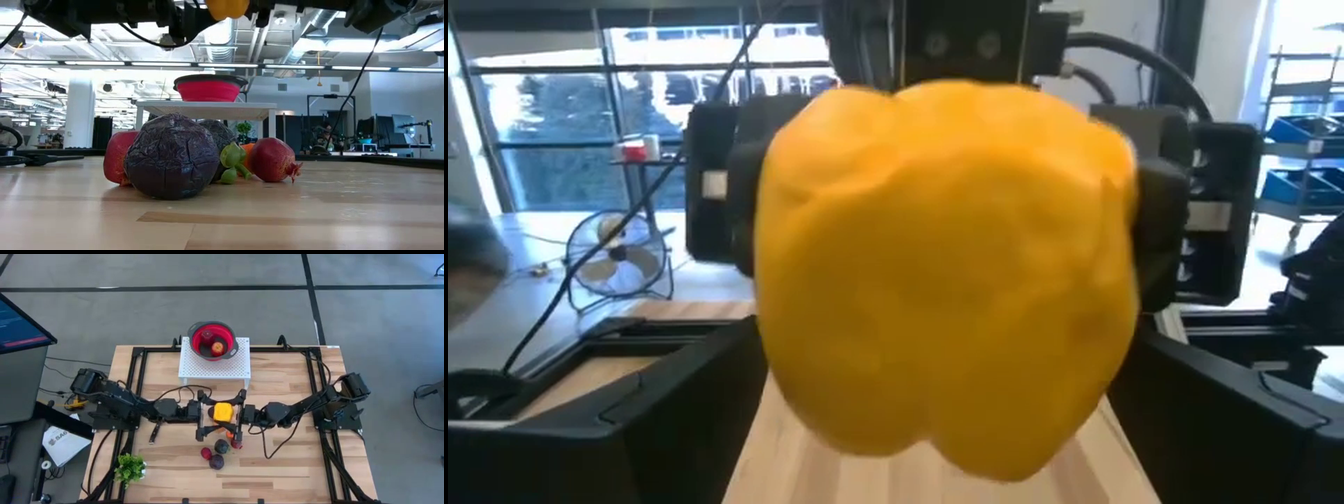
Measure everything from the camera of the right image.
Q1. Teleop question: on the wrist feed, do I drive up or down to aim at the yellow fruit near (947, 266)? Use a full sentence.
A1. In the gripper's camera frame, the direction toward the yellow fruit near (947, 266) is up.

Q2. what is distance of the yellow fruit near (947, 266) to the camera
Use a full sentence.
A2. The estimated depth of the yellow fruit near (947, 266) from the camera is 0.071 m.

